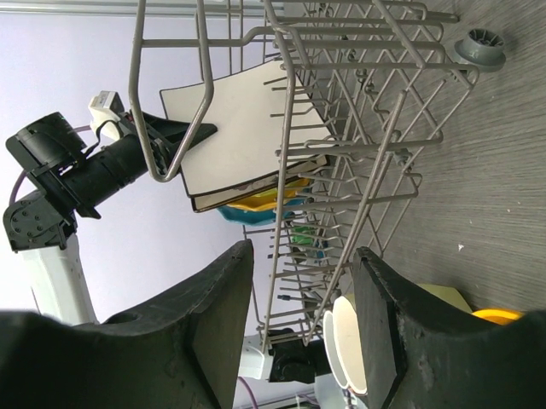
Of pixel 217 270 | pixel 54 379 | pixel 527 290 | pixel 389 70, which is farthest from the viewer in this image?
pixel 389 70

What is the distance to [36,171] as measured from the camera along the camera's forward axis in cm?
47.3

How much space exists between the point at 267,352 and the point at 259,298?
1.104 ft

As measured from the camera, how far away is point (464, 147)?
11.94 inches

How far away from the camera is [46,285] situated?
514mm

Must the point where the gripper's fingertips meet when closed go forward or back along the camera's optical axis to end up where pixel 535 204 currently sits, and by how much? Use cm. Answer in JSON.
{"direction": "forward", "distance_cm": 8.7}

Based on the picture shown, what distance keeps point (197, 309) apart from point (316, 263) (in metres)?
0.697

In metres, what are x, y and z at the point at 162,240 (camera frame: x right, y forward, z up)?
(-0.264, 0.921, -0.088)

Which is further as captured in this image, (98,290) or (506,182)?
(98,290)

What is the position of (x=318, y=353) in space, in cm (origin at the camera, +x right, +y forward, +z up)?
(8.3, 65.7, -26.8)

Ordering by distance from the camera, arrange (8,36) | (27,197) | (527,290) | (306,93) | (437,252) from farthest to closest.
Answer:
(8,36) > (306,93) > (27,197) > (437,252) > (527,290)

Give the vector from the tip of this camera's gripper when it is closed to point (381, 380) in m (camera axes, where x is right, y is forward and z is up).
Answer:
(0.014, -0.065, -0.024)

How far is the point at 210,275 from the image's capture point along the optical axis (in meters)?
0.105

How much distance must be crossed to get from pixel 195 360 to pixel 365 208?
24.4 centimetres

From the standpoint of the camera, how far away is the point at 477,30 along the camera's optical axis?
241mm

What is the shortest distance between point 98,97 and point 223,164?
218mm

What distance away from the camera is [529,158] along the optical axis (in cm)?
23.7

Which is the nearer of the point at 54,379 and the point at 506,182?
the point at 54,379

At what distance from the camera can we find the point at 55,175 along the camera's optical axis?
18.95 inches

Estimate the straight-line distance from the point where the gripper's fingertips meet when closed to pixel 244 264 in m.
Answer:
0.033

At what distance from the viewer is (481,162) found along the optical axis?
28.3 cm

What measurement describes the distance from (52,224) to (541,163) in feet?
1.720

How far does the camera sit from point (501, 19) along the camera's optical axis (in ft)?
0.813

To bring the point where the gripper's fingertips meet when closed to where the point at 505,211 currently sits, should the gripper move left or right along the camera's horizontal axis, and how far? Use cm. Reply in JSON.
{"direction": "right", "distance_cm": 16.5}

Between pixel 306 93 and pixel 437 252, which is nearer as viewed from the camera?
pixel 437 252

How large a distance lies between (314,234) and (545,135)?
48.7 centimetres

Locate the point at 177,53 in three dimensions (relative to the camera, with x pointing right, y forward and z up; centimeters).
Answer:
(-22.6, 91.1, 36.4)
